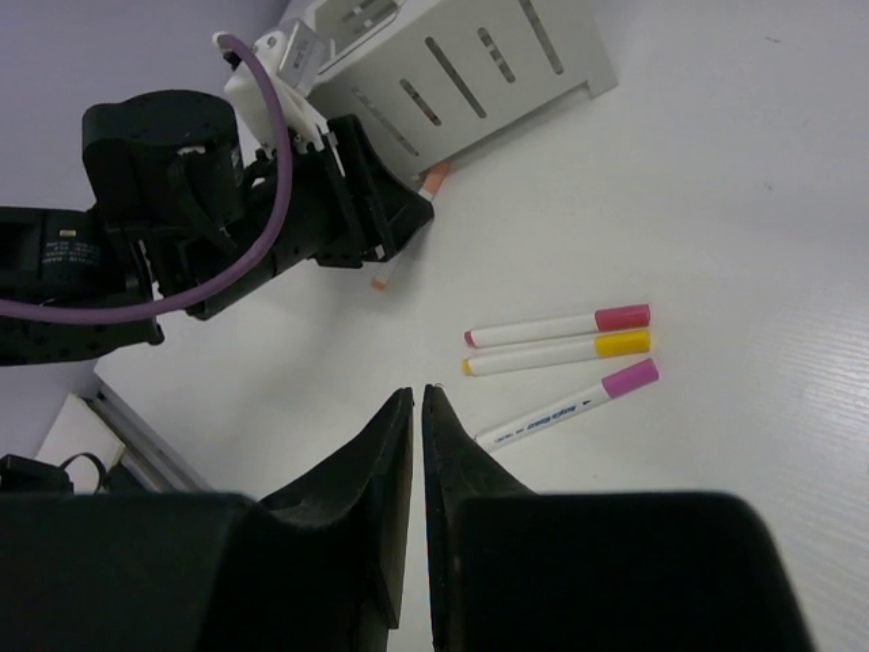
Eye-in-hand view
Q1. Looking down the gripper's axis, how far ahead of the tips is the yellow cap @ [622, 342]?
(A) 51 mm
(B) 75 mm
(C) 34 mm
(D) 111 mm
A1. D

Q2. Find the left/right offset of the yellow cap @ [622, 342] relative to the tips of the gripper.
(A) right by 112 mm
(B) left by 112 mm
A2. A

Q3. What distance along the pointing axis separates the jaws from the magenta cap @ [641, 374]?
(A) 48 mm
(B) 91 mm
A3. B

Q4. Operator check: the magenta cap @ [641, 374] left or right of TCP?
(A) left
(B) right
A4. B

